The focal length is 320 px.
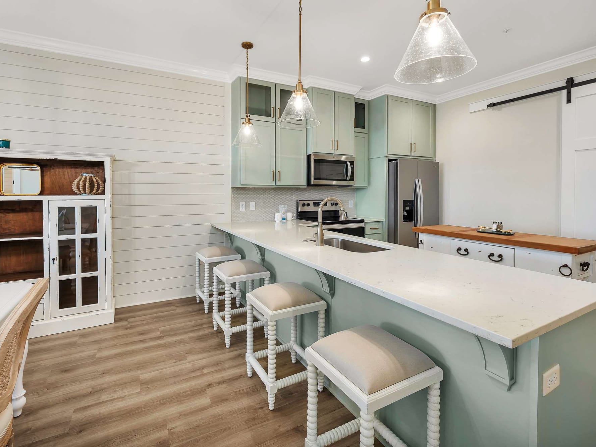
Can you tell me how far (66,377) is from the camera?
2.13 metres

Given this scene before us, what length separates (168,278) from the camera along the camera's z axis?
12.0 feet

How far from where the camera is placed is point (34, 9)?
96.1 inches

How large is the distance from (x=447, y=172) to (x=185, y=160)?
3.64 m

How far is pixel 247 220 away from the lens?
13.2 ft

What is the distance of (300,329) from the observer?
92.6 inches

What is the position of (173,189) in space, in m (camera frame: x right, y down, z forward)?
(-1.42, -0.39, 3.59)

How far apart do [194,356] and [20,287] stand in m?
1.23

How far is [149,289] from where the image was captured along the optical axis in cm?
355

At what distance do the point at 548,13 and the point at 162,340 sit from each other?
4.17 meters

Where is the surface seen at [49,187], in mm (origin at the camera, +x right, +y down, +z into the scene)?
(-2397, -342, 3000)

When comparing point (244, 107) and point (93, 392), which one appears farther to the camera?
point (244, 107)

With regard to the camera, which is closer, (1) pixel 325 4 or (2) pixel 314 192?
(1) pixel 325 4

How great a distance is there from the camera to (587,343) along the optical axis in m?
1.18

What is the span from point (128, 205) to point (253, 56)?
2068 millimetres

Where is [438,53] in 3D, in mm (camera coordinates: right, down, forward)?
(541, -656, 1241)

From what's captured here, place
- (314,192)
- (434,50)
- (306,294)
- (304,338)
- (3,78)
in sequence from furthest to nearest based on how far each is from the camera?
(314,192) → (3,78) → (304,338) → (306,294) → (434,50)

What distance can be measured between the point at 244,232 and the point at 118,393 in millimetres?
1509

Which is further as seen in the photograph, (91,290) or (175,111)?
(175,111)

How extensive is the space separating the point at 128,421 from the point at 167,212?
226 centimetres

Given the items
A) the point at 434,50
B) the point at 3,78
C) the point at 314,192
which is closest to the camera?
the point at 434,50

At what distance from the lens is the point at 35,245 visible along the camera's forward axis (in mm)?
2950

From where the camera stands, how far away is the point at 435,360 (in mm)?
1300
